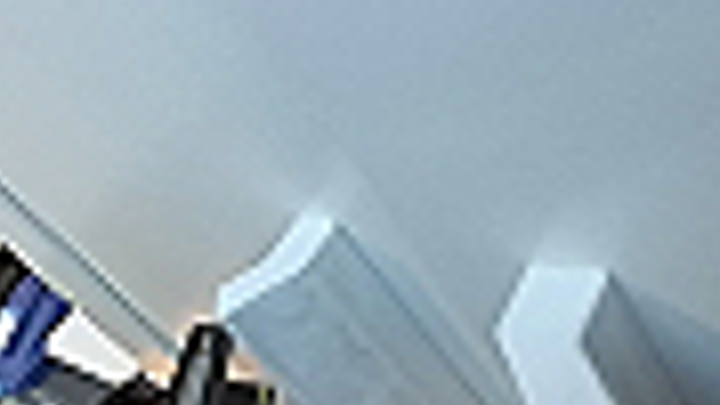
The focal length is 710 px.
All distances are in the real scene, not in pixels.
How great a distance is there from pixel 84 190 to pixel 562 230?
207mm

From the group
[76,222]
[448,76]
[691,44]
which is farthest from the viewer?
[76,222]

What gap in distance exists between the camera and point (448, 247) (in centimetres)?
13.5

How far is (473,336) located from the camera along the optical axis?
15.7cm

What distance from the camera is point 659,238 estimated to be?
10.0 cm

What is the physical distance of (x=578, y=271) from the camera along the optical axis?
113 millimetres

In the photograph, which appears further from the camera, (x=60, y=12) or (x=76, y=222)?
(x=76, y=222)

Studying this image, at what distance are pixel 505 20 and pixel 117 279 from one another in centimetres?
32.3

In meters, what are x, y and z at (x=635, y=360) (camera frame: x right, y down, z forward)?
(0.044, 0.025, 0.114)

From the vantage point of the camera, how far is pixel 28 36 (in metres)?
0.179

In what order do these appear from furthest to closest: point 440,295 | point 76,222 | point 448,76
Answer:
point 76,222, point 440,295, point 448,76

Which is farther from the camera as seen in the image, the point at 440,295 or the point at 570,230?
the point at 440,295

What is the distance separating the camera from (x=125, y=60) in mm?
157

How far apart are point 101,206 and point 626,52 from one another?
233mm

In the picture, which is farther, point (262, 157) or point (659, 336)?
point (262, 157)

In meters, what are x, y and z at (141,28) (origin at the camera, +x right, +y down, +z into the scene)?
(-0.044, -0.035, 0.141)

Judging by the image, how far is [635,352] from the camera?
114 mm

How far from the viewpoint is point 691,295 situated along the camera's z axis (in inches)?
4.12

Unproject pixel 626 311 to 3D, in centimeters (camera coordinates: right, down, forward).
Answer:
(4.2, 1.7, 11.3)

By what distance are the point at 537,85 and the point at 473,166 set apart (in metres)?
0.023

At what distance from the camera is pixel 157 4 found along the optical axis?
0.424 ft

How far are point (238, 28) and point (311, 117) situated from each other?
2.0 cm

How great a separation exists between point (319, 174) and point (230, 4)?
0.132 ft
